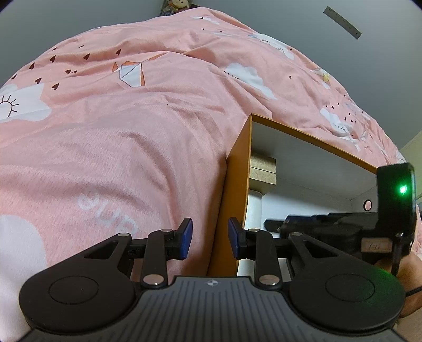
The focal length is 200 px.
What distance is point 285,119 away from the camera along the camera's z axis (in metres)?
0.40

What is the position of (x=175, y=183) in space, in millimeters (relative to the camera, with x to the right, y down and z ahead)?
(-34, 7, 182)

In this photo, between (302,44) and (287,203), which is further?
(302,44)

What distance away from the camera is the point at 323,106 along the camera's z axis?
1.774 ft

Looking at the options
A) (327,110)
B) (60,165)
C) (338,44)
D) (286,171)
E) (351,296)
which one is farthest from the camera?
(338,44)

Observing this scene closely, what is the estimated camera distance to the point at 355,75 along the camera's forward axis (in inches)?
55.66

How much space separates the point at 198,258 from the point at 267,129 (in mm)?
175

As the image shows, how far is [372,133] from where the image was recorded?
81.3cm

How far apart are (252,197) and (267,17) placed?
1937 mm

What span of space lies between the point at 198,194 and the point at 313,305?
0.18 m

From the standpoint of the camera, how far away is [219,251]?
0.20 meters

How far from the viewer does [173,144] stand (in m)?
0.19

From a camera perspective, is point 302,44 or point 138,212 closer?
point 138,212

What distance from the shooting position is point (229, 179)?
0.24 m

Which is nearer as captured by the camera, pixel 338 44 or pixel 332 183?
pixel 332 183

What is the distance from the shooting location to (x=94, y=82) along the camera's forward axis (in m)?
0.25

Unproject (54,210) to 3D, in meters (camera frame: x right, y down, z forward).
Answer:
(-0.101, 0.022, 0.094)

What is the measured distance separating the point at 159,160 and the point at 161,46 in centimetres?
32.6

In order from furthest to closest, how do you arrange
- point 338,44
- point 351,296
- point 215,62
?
point 338,44 → point 215,62 → point 351,296

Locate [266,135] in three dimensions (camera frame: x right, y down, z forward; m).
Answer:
(0.069, -0.052, 0.243)

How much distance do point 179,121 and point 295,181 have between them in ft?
0.72

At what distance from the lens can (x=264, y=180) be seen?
0.25 metres

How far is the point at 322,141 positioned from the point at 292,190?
0.12m
